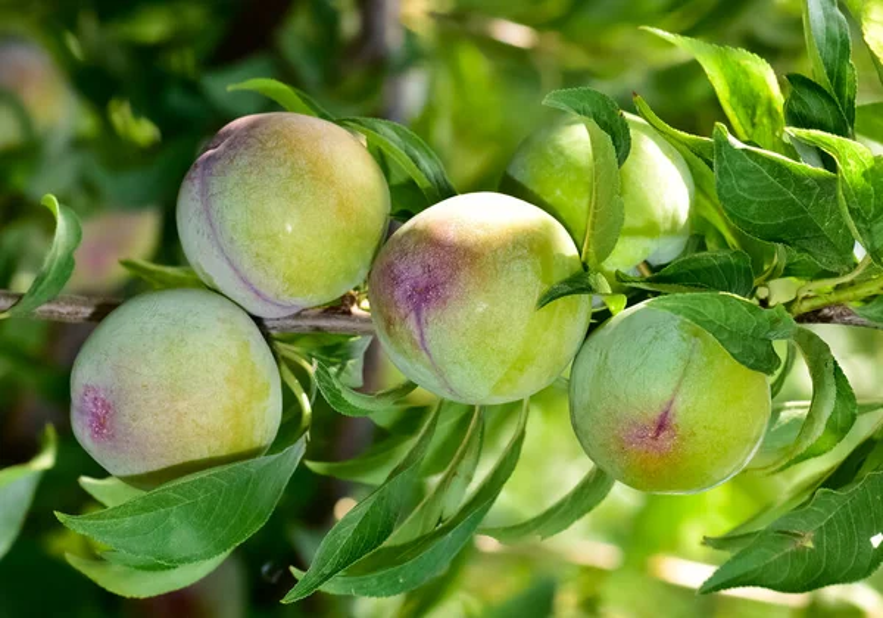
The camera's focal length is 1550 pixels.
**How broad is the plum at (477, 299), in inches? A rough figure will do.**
approx. 2 in

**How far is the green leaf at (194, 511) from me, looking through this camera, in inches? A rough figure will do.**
approx. 14 in

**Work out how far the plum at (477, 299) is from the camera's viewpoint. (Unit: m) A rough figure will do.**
approx. 0.34 m

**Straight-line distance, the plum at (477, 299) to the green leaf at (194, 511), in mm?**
approx. 81 mm

